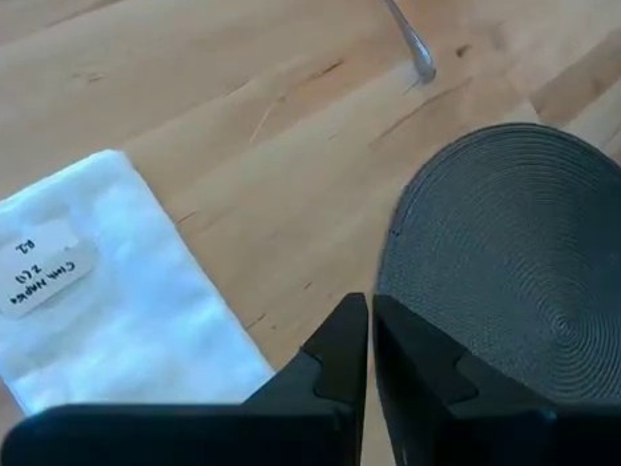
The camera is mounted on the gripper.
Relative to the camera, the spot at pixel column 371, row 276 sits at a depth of 13 in.
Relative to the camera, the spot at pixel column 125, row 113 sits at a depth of 11 in.
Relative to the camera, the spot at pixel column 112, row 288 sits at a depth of 11 in.
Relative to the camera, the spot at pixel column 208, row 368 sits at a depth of 11 in.
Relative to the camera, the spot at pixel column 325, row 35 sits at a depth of 14 in.
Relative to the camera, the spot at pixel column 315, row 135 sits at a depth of 13 in.
